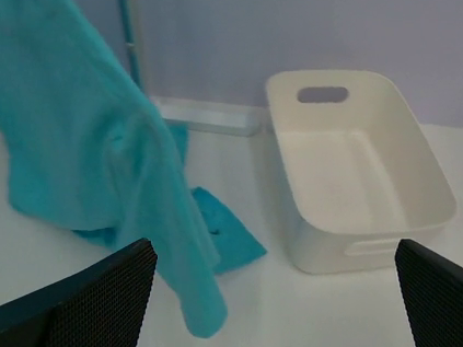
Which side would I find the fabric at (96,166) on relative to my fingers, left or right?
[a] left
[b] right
a

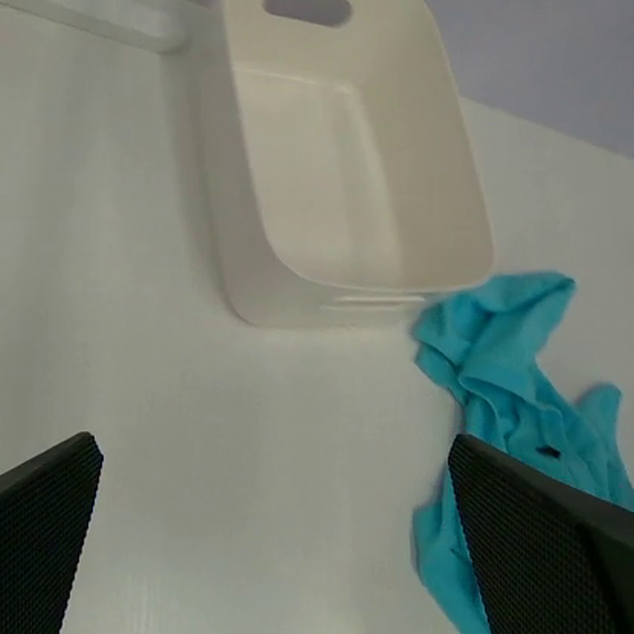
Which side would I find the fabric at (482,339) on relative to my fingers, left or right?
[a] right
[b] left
a

